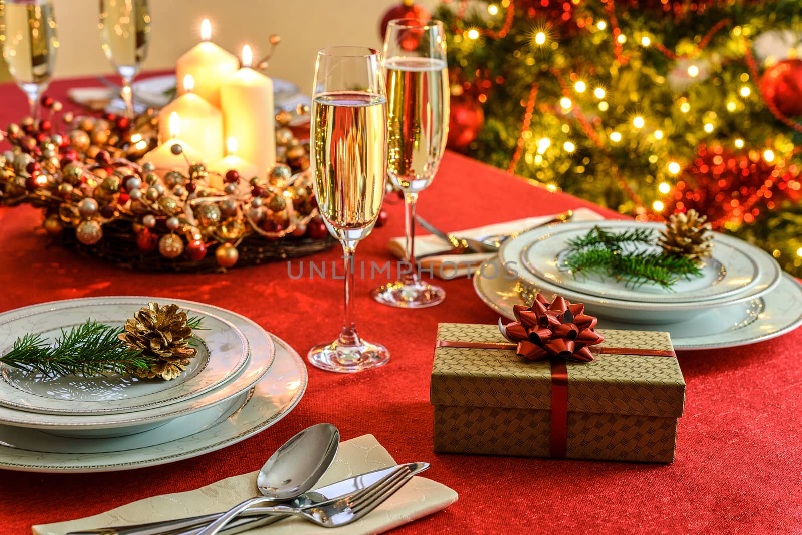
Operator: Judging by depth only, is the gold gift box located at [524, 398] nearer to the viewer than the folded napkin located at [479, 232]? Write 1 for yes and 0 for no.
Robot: 1
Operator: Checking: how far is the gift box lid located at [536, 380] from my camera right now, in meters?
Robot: 0.751
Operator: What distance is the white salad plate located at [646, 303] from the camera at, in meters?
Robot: 0.881
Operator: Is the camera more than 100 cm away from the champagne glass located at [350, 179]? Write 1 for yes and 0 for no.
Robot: 0
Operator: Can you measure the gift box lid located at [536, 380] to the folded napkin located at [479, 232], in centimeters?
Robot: 43.1
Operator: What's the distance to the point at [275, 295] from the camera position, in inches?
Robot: 40.2
